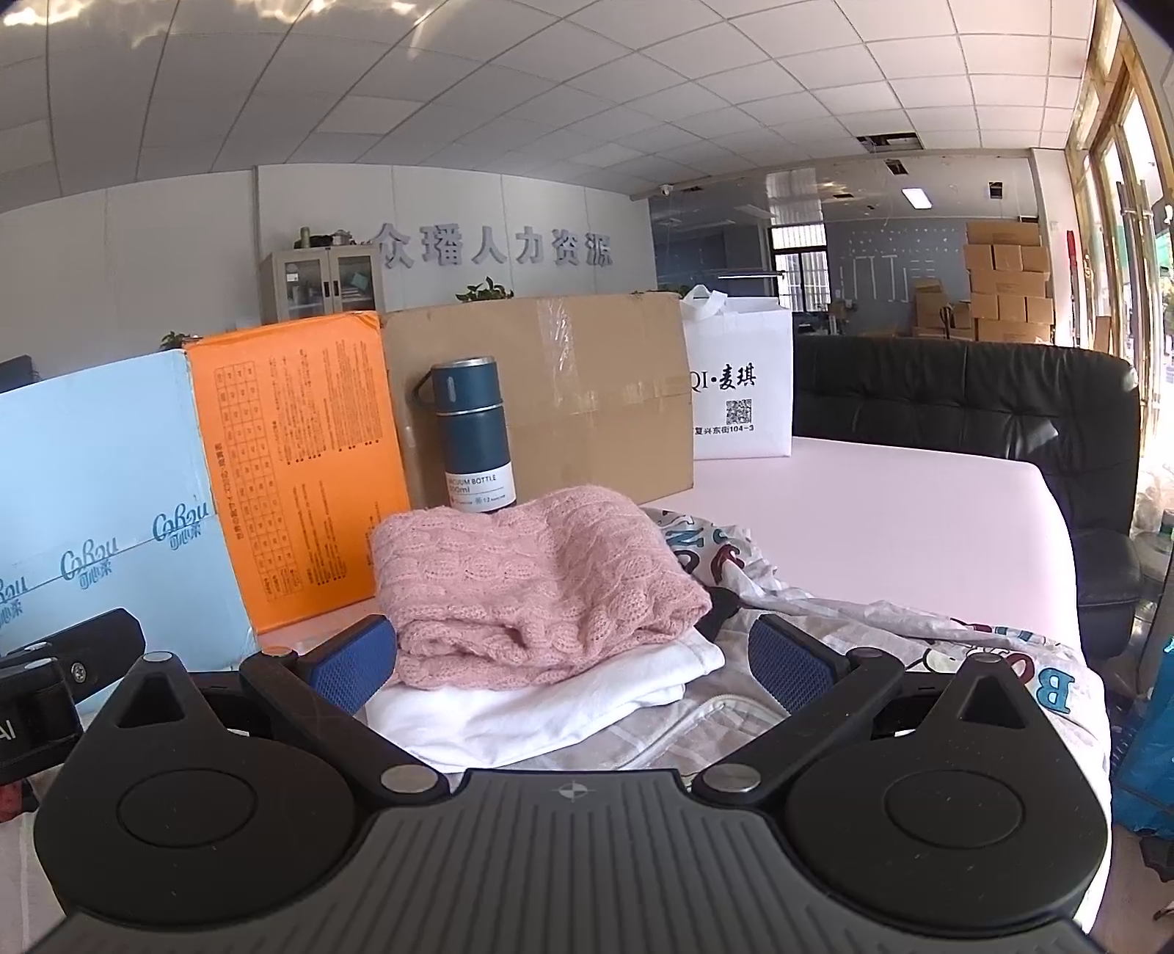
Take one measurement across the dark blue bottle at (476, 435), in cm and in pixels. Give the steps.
Physical size ≈ 6.4 cm
Endpoints: (440, 443), (506, 429)
Size in pixels = √((506 − 440)² + (443 − 429)²) = 67 px
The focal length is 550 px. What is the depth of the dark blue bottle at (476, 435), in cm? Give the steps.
Distance from the camera = focal length × physical size / size in pixels = 550 × 6.4 / 67 = 52.5 cm
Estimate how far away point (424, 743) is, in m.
0.261
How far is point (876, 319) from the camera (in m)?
5.713
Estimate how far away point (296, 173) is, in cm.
330.7
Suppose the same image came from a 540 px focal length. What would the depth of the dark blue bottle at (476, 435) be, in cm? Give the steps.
Distance from the camera = focal length × physical size / size in pixels = 540 × 6.4 / 67 = 51.6 cm
